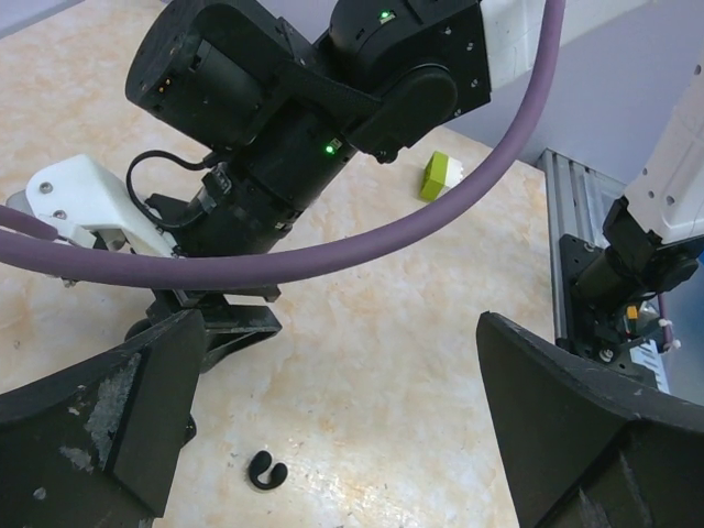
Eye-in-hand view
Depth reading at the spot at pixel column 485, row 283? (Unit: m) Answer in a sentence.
From the lens, the spot at pixel column 485, row 283 is about 0.534 m away.
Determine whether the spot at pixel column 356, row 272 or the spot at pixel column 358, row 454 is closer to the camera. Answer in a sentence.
In this photo, of the spot at pixel column 356, row 272 and the spot at pixel column 358, row 454, the one closer to the camera is the spot at pixel column 358, row 454.
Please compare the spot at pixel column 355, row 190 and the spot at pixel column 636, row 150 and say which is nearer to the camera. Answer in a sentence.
Of the spot at pixel column 355, row 190 and the spot at pixel column 636, row 150, the one in front from the camera's view is the spot at pixel column 355, row 190.
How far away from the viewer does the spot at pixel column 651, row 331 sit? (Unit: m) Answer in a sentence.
The distance between the lens and the spot at pixel column 651, row 331 is 0.546 m.
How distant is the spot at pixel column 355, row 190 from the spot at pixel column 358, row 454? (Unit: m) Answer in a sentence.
The 3D distance between the spot at pixel column 358, row 454 and the spot at pixel column 355, row 190 comes to 0.306 m.
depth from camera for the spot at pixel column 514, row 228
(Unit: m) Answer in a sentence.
The z-distance from the camera to the spot at pixel column 514, row 228 is 0.622 m.
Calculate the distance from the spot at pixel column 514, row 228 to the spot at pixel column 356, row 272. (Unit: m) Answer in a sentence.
The direct distance between the spot at pixel column 514, row 228 and the spot at pixel column 356, row 272 works out to 0.255 m.
